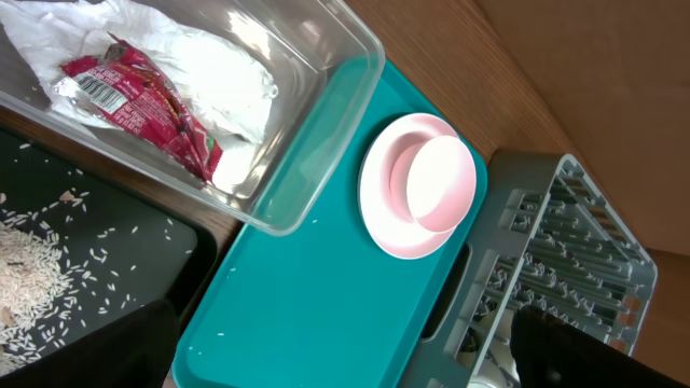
the crinkled red printed snack wrapper, width
Around 4.8 centimetres.
Compute the depth of the crinkled red printed snack wrapper in camera coordinates.
Around 24.7 centimetres.
